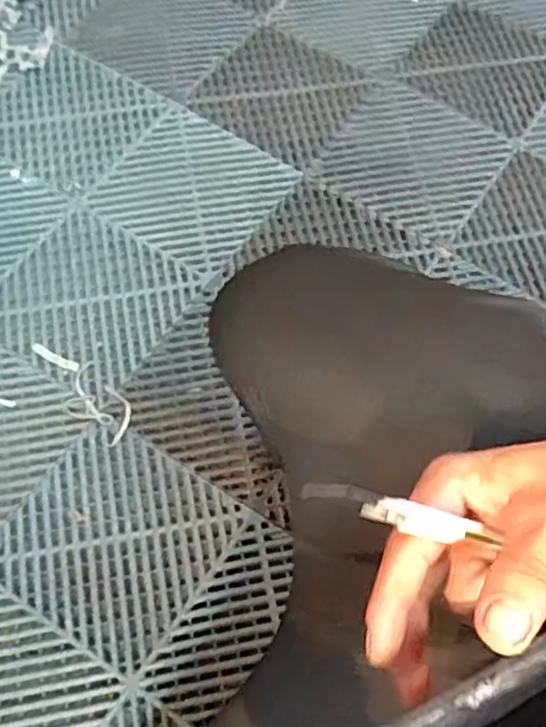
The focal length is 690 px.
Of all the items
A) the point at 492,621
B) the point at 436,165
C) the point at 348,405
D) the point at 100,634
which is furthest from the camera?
the point at 436,165

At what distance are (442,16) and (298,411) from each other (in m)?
0.820

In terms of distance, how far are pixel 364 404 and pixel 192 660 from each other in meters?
0.361

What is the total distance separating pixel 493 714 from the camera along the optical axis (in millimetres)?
236

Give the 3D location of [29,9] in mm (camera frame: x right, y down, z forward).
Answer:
(-326, -470, 1000)

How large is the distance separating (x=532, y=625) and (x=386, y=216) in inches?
27.07

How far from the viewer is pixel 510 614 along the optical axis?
0.233m

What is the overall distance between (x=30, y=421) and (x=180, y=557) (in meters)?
0.217

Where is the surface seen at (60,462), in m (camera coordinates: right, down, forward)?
(-0.218, 0.103, 0.708)

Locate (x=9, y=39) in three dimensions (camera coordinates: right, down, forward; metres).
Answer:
(-0.345, -0.421, 0.975)

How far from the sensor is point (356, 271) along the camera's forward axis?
18.12 inches

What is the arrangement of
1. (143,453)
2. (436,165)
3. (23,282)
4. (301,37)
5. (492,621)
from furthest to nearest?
(301,37) > (436,165) > (23,282) > (143,453) > (492,621)

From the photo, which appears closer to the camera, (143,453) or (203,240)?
(143,453)

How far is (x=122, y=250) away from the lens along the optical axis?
32.72 inches

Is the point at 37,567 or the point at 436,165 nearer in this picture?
the point at 37,567

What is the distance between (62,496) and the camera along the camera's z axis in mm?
690

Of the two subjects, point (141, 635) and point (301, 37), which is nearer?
point (141, 635)

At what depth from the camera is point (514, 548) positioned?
0.819 ft

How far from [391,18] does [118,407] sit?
66.7 cm

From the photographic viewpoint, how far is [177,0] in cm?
102.2

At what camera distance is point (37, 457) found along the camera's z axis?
70.9 cm

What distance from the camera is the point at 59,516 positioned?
681 millimetres

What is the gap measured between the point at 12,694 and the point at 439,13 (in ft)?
3.295
